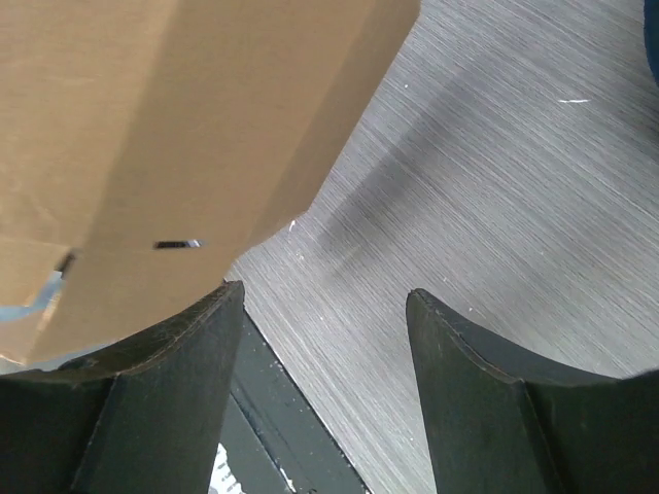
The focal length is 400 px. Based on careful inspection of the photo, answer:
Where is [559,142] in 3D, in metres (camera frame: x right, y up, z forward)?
(0.207, 0.095, 0.363)

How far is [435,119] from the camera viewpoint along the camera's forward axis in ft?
1.334

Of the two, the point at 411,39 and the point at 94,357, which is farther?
the point at 411,39

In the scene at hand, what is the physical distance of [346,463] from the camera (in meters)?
0.362

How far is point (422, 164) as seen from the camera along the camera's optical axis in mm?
401

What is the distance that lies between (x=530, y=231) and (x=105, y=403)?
0.364 m

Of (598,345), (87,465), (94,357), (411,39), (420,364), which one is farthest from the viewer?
(411,39)

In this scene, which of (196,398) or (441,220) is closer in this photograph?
(196,398)

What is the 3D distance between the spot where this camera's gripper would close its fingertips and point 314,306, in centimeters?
26.0

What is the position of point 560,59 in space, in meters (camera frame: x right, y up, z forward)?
(0.218, 0.178, 0.378)

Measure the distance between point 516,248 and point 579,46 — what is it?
203mm

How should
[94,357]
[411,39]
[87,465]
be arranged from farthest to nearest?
[411,39]
[94,357]
[87,465]

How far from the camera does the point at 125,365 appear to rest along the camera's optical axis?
76mm

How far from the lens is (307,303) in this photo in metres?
0.408

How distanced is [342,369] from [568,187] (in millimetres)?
263

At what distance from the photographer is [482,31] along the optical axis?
41.0cm

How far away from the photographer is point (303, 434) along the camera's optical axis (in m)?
0.381

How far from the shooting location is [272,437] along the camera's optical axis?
0.389 m

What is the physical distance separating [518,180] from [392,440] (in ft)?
0.855

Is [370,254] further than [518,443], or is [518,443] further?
[370,254]

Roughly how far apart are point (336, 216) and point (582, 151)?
0.766 feet

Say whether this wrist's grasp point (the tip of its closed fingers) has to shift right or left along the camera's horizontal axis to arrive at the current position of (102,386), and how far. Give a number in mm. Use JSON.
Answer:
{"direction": "left", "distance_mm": 31}

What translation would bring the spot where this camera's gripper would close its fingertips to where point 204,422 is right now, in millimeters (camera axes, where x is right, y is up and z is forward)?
(-31, -29, -42)

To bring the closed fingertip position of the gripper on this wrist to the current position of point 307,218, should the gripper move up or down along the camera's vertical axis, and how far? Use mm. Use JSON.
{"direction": "up", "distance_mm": 48}

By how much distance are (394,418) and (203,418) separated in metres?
0.288

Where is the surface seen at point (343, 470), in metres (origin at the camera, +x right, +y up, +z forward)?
(0.011, -0.203, 0.362)

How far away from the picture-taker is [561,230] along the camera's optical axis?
1.138 feet
